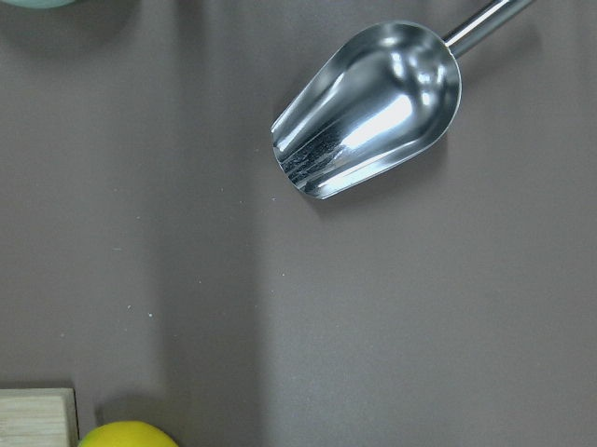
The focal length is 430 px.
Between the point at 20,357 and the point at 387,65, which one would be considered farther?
the point at 20,357

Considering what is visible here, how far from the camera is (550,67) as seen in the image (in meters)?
0.345

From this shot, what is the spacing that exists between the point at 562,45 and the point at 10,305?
51.0cm

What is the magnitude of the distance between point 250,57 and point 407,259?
8.32 inches

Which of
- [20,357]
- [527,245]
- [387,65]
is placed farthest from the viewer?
[20,357]

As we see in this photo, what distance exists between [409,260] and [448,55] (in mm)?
159

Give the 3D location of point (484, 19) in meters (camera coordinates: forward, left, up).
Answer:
(0.297, -0.128, 0.141)

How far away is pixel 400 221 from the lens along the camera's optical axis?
355 millimetres

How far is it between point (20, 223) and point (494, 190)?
1.312ft

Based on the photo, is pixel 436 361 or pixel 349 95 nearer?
pixel 349 95

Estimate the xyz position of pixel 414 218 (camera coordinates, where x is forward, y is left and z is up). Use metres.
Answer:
(0.354, -0.094, 0.003)

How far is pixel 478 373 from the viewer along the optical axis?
356mm

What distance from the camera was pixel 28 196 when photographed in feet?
1.212

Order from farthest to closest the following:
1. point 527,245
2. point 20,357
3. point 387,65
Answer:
point 20,357
point 527,245
point 387,65

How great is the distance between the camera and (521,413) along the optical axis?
356mm

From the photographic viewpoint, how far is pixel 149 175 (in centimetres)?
36.4

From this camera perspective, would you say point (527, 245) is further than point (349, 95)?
Yes

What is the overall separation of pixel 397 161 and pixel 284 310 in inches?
6.03

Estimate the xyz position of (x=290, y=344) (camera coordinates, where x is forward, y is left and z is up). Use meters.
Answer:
(0.363, 0.008, -0.103)

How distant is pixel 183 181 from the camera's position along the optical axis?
1.190 ft

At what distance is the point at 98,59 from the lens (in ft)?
1.190

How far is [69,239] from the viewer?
369 mm

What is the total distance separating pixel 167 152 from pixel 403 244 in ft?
0.693
